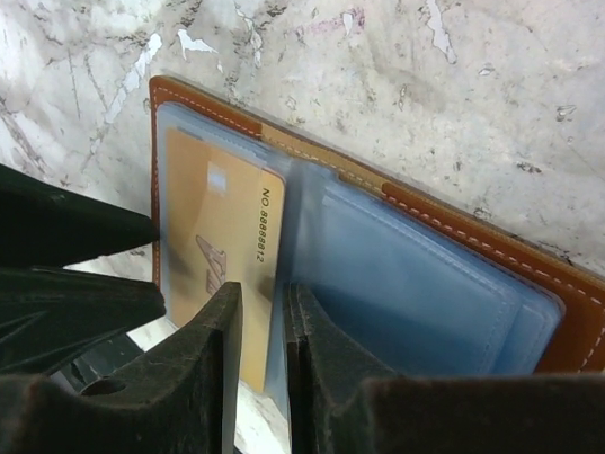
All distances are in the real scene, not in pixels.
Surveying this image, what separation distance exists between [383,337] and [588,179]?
62 mm

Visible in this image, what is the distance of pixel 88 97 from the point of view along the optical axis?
22.3 cm

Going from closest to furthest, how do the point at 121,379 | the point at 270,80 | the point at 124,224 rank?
the point at 121,379 < the point at 270,80 < the point at 124,224

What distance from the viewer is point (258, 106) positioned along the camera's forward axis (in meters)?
0.148

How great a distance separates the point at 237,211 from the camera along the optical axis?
0.153m

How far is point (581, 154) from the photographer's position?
92mm

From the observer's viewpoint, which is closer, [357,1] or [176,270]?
[357,1]

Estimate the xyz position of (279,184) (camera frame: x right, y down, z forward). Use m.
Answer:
(-0.006, -0.012, 0.137)

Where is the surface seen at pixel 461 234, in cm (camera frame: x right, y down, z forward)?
(3.6, 0.2, 11.2)

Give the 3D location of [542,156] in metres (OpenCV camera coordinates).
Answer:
(0.047, -0.014, 0.097)

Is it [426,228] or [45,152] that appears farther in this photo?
[45,152]

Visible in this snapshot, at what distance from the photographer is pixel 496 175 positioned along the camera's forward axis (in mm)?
105

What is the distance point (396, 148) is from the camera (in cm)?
11.9

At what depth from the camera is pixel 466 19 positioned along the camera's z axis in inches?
3.89

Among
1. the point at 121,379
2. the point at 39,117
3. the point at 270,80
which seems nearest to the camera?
the point at 121,379

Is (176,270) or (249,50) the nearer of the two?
(249,50)

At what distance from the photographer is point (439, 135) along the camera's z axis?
0.111m

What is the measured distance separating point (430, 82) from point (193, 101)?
8.5cm

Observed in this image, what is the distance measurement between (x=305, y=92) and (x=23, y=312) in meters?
0.106

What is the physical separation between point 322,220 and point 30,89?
22.1 cm

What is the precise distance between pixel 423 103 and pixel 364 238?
3.6 cm

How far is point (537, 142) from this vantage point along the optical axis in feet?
0.318
